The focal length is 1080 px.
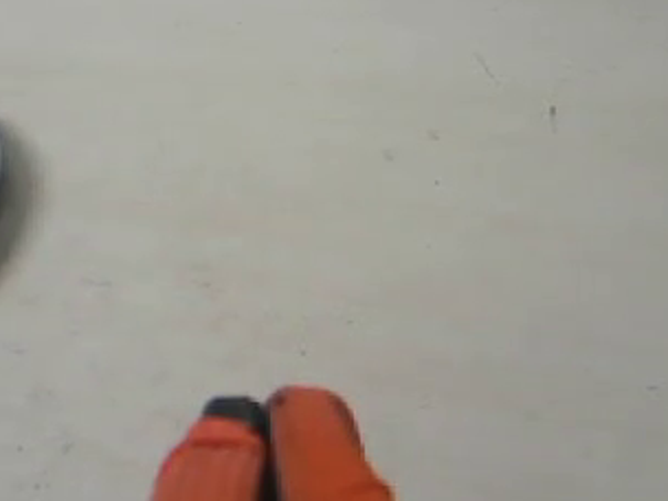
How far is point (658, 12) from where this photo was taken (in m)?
0.597

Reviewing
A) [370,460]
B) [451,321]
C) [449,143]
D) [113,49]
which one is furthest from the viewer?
[113,49]

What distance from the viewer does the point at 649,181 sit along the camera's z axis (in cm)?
47.6

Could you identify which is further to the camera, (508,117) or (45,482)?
(508,117)

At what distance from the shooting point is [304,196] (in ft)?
1.612

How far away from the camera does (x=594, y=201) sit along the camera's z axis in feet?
1.542

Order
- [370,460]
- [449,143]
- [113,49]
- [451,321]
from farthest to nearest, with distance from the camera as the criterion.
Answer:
[113,49] > [449,143] > [451,321] > [370,460]

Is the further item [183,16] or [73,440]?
[183,16]

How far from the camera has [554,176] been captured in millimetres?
486

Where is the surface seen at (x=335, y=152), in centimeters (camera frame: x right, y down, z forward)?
(0.1, -4.7, 51.8)

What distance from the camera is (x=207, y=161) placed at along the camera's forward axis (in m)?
0.522

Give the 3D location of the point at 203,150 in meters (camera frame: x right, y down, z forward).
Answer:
(-0.065, -0.050, 0.531)

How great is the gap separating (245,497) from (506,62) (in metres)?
0.503

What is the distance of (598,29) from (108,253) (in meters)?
0.295

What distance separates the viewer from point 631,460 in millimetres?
360

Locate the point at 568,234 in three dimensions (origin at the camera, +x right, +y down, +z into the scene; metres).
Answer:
(0.096, -0.007, 0.453)

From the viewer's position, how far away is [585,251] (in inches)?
17.46

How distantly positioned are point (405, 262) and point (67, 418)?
5.86 inches

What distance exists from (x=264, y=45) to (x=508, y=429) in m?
0.314

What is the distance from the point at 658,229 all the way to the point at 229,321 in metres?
0.178

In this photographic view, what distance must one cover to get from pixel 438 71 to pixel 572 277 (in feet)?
0.586

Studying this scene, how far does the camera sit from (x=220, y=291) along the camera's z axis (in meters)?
0.444

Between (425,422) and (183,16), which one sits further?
(183,16)
